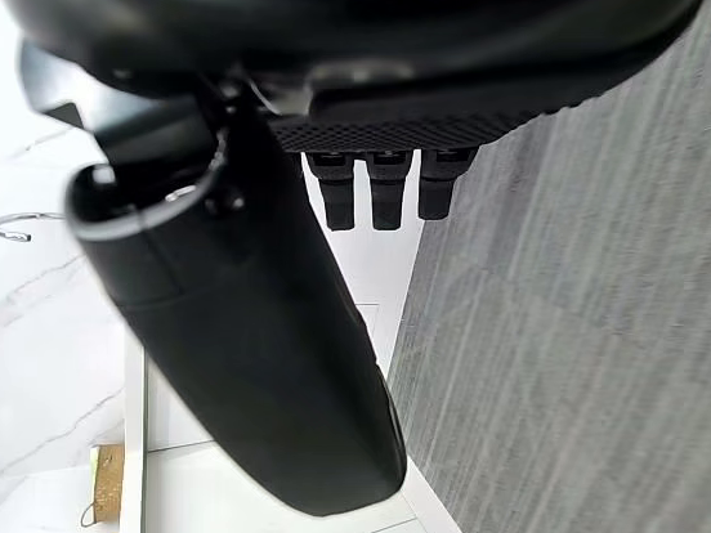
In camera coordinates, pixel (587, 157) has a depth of 0.699 m.
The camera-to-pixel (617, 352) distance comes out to 0.649 m.
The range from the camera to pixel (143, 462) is 0.994 m.
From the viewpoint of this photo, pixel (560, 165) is 0.748 m away.
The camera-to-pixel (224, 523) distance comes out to 0.887 m.
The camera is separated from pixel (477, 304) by 0.940 m.
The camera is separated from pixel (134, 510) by 0.864 m.
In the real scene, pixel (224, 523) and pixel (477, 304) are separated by 0.769 m, point to point.
